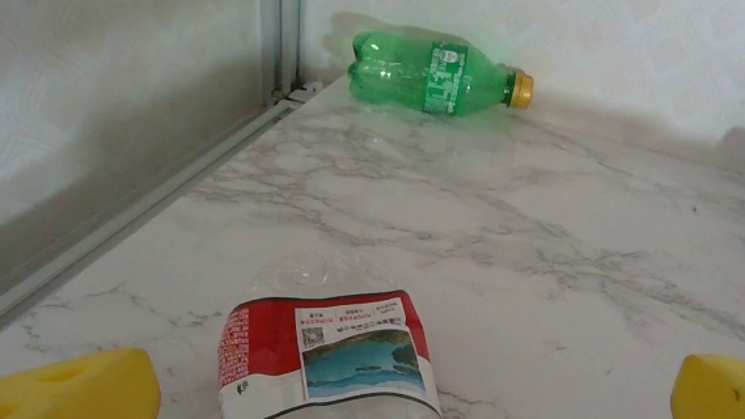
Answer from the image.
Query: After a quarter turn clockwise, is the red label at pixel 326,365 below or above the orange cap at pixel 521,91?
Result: above
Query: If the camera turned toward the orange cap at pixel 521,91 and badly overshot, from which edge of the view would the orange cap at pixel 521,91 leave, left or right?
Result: left
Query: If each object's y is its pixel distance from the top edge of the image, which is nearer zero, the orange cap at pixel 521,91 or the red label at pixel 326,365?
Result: the orange cap
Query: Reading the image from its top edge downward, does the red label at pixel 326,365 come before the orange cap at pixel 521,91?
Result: no
